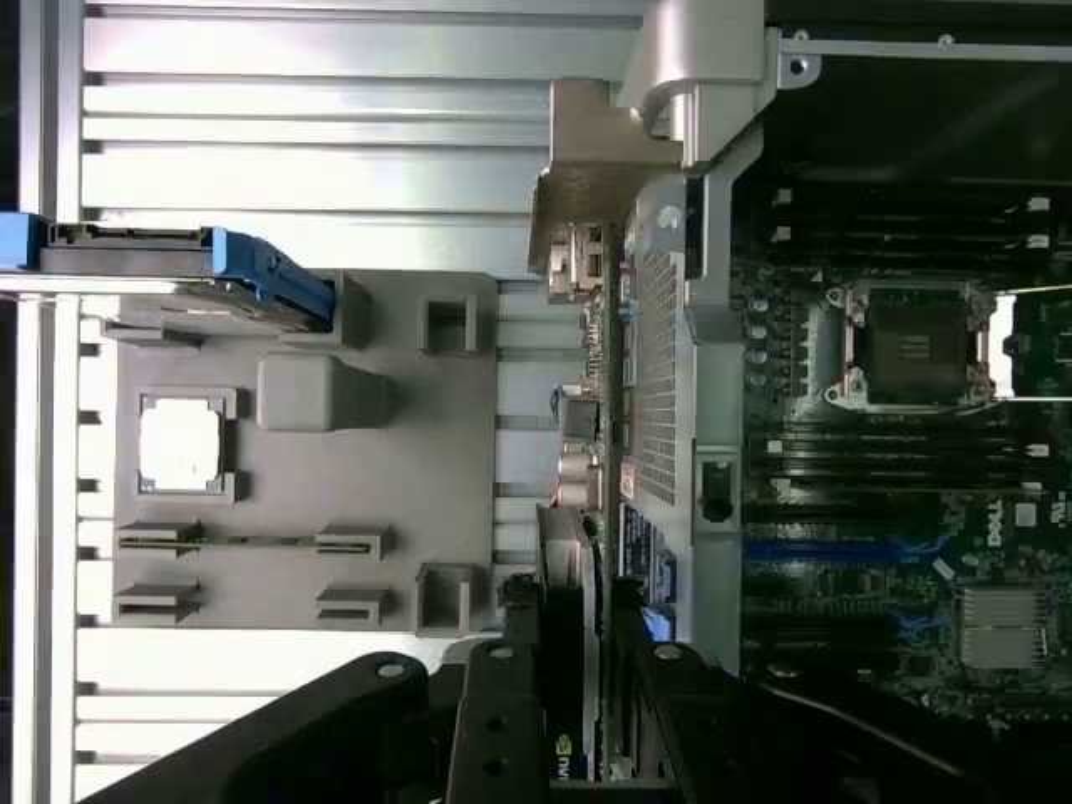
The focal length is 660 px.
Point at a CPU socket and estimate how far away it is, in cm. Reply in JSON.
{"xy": [913, 347], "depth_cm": 37.1}
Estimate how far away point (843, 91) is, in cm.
25.8
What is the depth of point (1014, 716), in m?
0.373
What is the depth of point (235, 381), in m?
0.381
